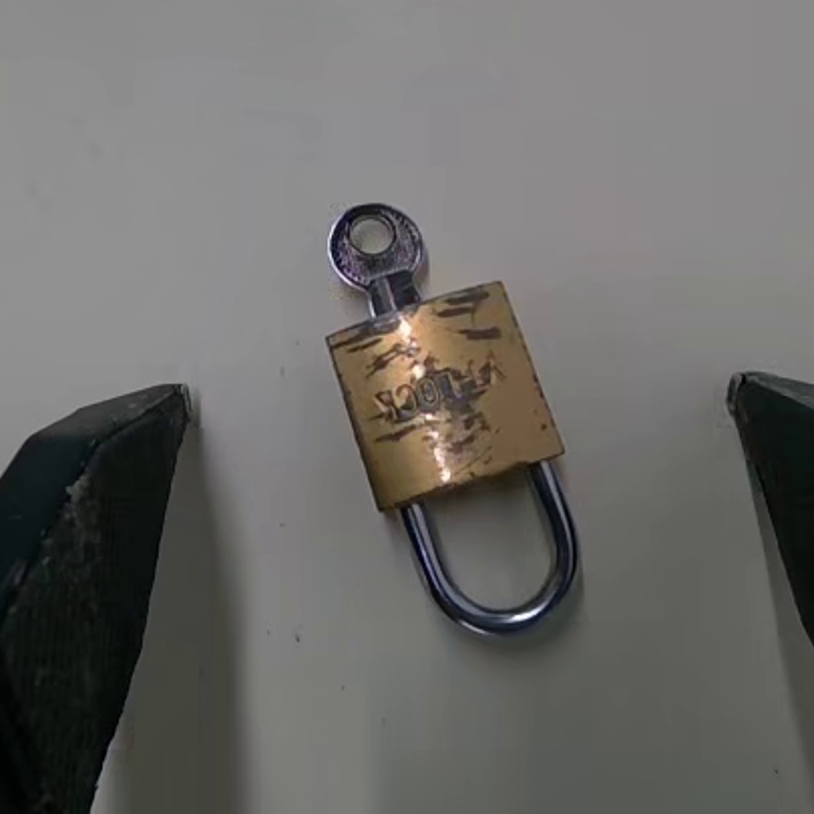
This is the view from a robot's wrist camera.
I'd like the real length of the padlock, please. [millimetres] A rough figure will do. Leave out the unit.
57
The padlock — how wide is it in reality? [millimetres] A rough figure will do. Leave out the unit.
23
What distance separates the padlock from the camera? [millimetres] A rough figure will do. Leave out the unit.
94
